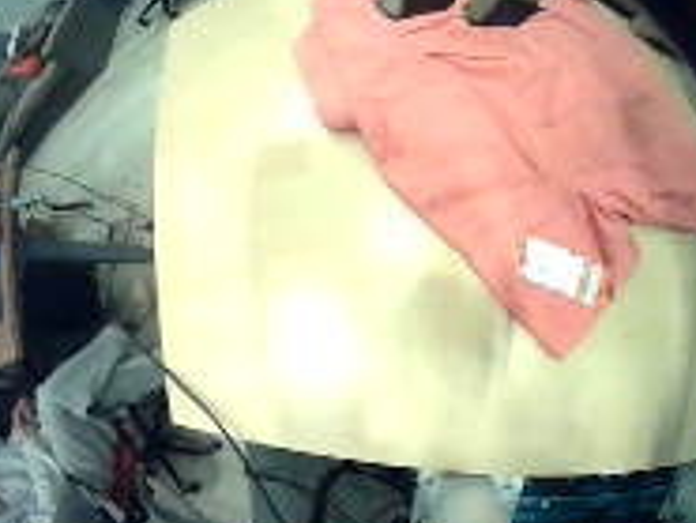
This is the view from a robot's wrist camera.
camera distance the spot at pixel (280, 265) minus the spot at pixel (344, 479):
-9.3 cm
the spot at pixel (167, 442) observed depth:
105.4 cm
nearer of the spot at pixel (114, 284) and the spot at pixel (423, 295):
the spot at pixel (423, 295)
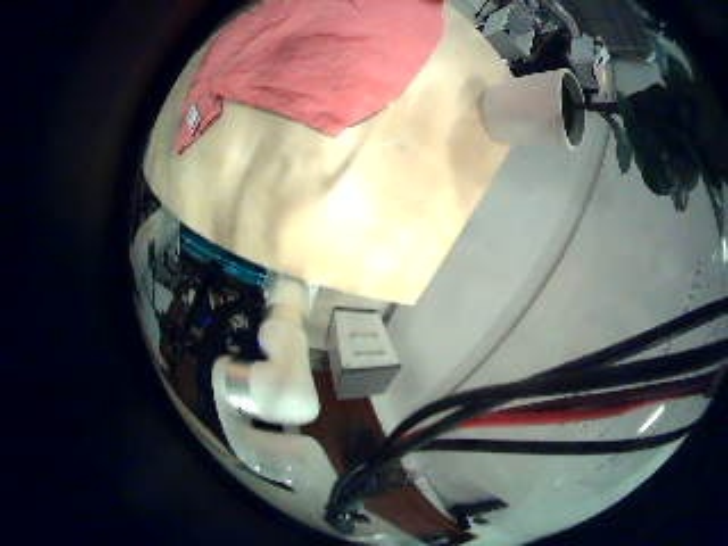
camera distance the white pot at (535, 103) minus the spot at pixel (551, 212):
-47.9 cm
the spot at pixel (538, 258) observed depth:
71.3 cm
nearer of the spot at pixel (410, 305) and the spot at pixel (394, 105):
the spot at pixel (394, 105)
